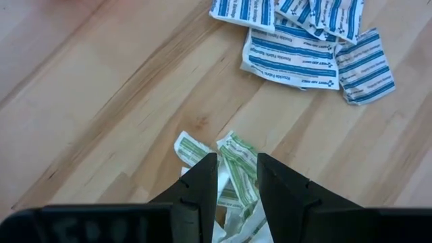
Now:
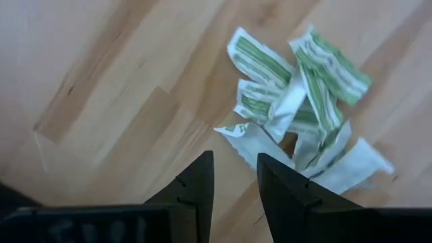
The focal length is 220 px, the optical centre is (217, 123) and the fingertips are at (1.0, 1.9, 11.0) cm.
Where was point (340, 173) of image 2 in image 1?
[264, 238]
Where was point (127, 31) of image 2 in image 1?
[104, 132]
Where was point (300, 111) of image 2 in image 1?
[225, 189]
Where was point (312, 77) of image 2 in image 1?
[233, 165]
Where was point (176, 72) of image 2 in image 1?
[137, 161]
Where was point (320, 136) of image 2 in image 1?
[242, 208]
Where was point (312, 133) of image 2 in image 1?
[237, 206]
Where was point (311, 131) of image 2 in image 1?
[236, 205]
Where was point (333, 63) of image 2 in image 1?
[247, 155]
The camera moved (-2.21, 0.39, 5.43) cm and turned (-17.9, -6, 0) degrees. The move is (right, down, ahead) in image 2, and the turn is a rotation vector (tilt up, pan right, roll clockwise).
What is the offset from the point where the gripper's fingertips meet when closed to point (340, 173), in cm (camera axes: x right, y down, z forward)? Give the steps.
Same point in image 1: (264, 238)
Lens distortion: small
Corrected for the turn = (264, 238) rotated by (17.9, 6, 0) degrees = (283, 162)
Disparity in x = 283 - 340 = -57 px
Pixels from centre = 283 - 217 = 66 px
Depth = (focal length · move right - pixels from centre · move ahead) / disparity = (220 · (-2.21) - 66 · 5.43) / (-57) = (-486.2 - 358.38) / (-57) = -844.58 / (-57) = 14.8 cm
Right of the camera = (x - centre x) · depth / focal length = (340 - 217) · 14.8 / 220 = 8.3 cm
Down from the camera = (y - centre y) · depth / focal length = (173 - 123) · 14.8 / 220 = 3.4 cm
From the fingertips = (right, down, depth) - fingertips = (8.3, 3.4, 14.8) - (1.0, 1.9, 11.0) = (7.3, 1.5, 3.8) cm
Is that point where the fingertips would close? no
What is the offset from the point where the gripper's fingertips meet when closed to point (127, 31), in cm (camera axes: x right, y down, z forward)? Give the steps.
Same point in image 1: (104, 132)
Lens distortion: small
Corrected for the turn = (104, 132) rotated by (17.9, 6, 0) degrees = (128, 63)
Disparity in y = 63 - 31 = 32 px
Pixels from centre = 63 - 123 = -60 px
Depth = (focal length · move down - pixels from centre · move ahead) / disparity = (220 · 0.39 - (-60) · 5.43) / 32 = (85.8 - (-325.8)) / 32 = 411.6 / 32 = 12.9 cm
Right of the camera = (x - centre x) · depth / focal length = (127 - 217) · 12.9 / 220 = -5.3 cm
Down from the camera = (y - centre y) · depth / focal length = (31 - 123) · 12.9 / 220 = -5.4 cm
From the fingertips = (right, down, depth) - fingertips = (-5.3, -5.4, 12.9) - (1.0, 1.9, 11.0) = (-6.3, -7.3, 1.9) cm
Is that point where the fingertips would close? no
